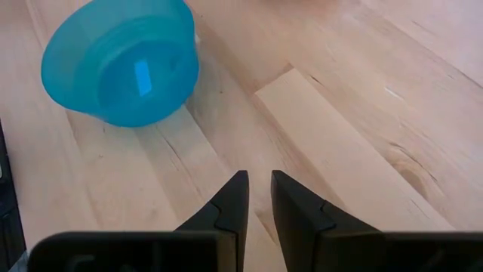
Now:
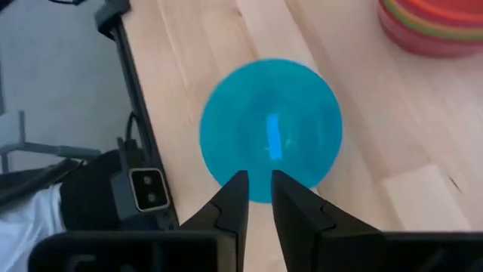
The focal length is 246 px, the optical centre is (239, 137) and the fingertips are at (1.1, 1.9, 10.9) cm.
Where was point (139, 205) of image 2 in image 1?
out of view
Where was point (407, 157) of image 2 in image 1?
[271, 68]
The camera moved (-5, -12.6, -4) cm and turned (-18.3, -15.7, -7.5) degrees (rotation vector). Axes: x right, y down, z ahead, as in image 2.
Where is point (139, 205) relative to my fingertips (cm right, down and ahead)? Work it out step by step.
Same point in image 1: out of view, so can't triangulate
Estimated depth: about 23.2 cm
Right of the camera = (x - centre x) * depth / focal length = (139 - 239) * 23.2 / 246 = -9.4 cm
Down from the camera = (y - centre y) * depth / focal length = (205 - 137) * 23.2 / 246 = 6.4 cm
Offset = (right, down, depth) - fingertips = (-9.4, 6.4, 23.2) - (1.1, 1.9, 10.9) = (-10.5, 4.5, 12.3) cm
Between the fingers? no
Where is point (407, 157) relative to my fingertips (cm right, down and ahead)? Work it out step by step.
Same point in image 1: (271, 68)
Lens distortion: small
Without the rotation = (271, 68) rotated by (18.3, 15.7, 7.5) degrees = (374, -29)
Shift in y = -29 - 157 = -186 px
Pixels from centre = -29 - 137 = -166 px
Depth = (focal length * move down - pixels from centre * move ahead) / shift = (246 * (-12.6) - (-166) * (-4)) / (-186) = (-3099.6 - 664) / (-186) = -3763.6 / (-186) = 20.2 cm
Right of the camera: about 14.0 cm
Down from the camera: about 1.7 cm
Offset = (right, down, depth) - fingertips = (14.0, 1.7, 20.2) - (1.1, 1.9, 10.9) = (12.9, -0.2, 9.3) cm
Between the fingers? no
